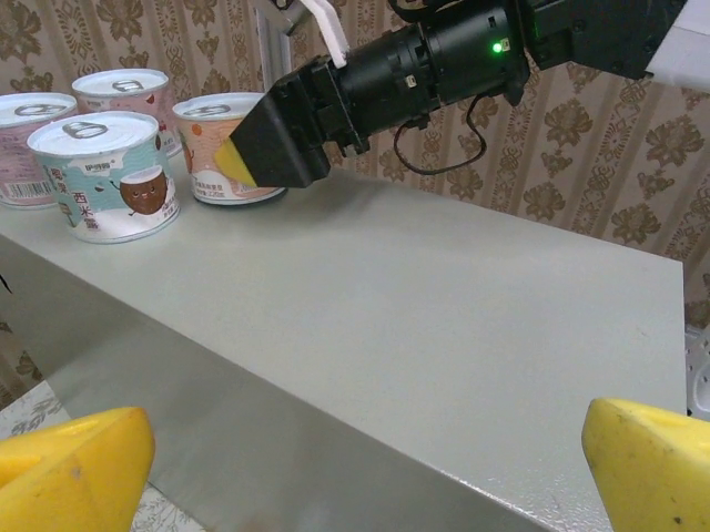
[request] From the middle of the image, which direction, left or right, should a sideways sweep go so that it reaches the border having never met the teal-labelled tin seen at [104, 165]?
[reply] right
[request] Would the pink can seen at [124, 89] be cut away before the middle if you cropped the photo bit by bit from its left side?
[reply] yes
